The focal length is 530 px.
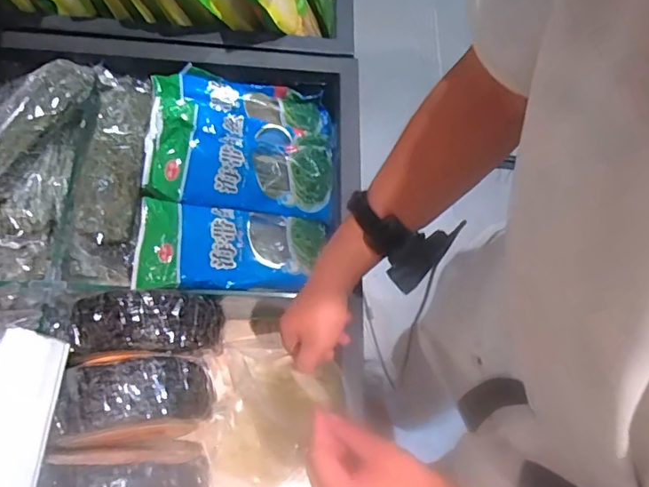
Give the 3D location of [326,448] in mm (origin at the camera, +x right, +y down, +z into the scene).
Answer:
(1, 176, 467)

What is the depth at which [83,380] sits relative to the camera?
598mm

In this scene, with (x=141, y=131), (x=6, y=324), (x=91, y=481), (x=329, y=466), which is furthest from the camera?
(x=141, y=131)

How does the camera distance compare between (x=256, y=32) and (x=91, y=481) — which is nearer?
(x=91, y=481)

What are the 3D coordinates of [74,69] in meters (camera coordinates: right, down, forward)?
(-0.373, -0.259, 0.767)

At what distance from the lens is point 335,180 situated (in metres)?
0.797

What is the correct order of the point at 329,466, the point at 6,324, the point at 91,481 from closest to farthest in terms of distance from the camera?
1. the point at 329,466
2. the point at 91,481
3. the point at 6,324

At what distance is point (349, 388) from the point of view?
2.069ft

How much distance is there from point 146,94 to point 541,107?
0.642 meters

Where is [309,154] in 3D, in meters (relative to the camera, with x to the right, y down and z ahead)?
(-0.023, -0.139, 0.813)

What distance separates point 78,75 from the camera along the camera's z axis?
2.502ft

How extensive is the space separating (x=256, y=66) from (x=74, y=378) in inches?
19.98

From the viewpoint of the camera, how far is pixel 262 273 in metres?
0.720

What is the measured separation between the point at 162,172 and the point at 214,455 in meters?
0.390

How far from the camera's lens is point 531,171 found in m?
0.350

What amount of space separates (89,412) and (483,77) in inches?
20.50

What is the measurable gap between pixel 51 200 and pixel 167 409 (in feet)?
1.155

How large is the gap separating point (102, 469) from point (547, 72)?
0.564 m

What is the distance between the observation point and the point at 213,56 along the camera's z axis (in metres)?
0.798

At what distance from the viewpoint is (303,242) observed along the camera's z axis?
2.472 feet

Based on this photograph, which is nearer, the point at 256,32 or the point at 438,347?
the point at 438,347

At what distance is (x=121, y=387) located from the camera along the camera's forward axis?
592 mm
